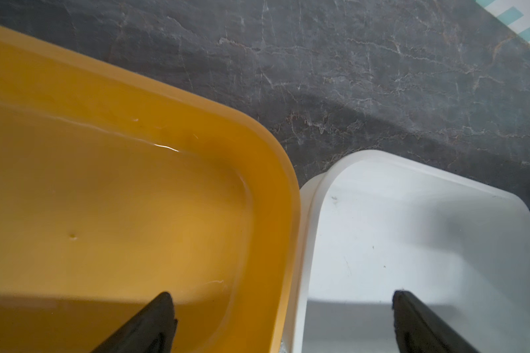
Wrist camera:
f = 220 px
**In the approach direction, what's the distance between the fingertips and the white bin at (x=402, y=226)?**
Roughly 12.5 cm.

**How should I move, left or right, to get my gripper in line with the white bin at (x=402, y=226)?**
Going by the photo, right.

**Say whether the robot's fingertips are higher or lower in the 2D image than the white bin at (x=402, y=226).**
The robot's fingertips are lower in the 2D image.

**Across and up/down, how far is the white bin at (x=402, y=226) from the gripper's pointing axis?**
Move 12.7 cm right and 5.6 cm down.

